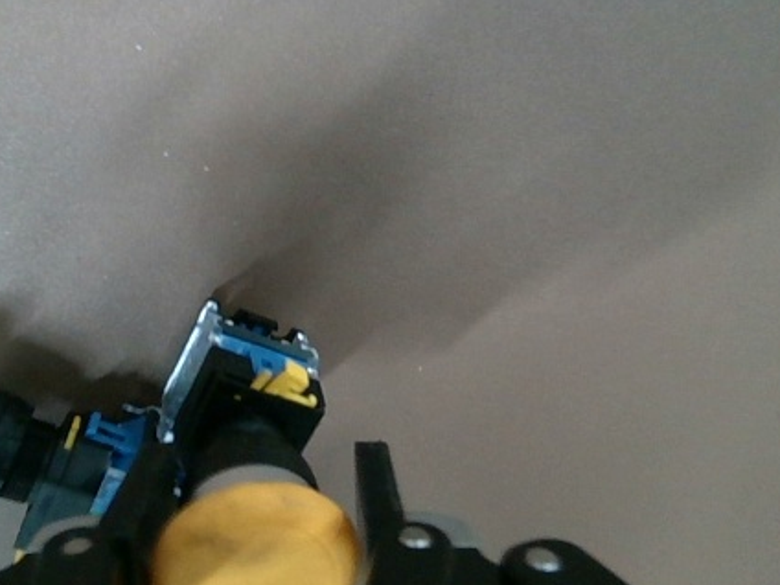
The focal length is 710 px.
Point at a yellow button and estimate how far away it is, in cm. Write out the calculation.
Location: (256, 565)
Opposite edges: (153, 568), (357, 568)
Size in the image = 357 − 153 = 204 px
Physical size ≈ 3.5 cm
Depth = focal length × physical size / size in the image = 710 × 3.5 / 204 = 12.2 cm
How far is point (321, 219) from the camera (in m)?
0.18
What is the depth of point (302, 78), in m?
0.17
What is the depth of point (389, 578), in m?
0.10
